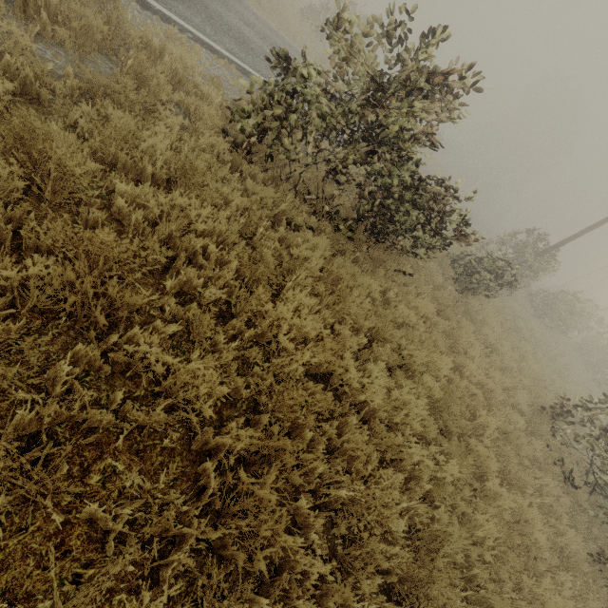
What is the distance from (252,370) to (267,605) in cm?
202

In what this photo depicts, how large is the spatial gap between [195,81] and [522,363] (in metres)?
12.9

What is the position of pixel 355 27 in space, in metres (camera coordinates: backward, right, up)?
(-23.08, 3.93, 21.02)

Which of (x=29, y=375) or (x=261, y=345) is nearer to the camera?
(x=29, y=375)

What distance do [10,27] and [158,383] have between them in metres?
4.64

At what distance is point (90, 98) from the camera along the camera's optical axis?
411cm

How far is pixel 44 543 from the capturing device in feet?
6.21

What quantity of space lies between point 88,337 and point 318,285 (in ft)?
10.8

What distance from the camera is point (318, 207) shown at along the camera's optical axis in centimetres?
655

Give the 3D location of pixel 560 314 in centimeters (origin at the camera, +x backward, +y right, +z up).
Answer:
(-2100, 1769, -75)

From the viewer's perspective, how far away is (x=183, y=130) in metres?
5.13

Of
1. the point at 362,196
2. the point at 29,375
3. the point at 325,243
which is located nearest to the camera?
the point at 29,375

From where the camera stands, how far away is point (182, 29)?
684 cm

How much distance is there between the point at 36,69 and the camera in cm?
338

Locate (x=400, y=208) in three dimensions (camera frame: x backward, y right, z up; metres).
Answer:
(-6.00, 1.90, 1.88)

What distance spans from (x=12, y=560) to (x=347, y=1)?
6.88 metres

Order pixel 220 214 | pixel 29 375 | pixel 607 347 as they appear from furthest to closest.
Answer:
pixel 607 347 → pixel 220 214 → pixel 29 375

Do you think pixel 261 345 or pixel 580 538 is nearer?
pixel 261 345

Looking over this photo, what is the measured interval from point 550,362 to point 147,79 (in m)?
19.7

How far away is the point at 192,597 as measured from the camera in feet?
7.26

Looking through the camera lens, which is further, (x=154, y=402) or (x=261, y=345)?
(x=261, y=345)

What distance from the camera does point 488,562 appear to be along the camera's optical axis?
12.9 feet

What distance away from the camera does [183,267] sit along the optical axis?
3.37 meters
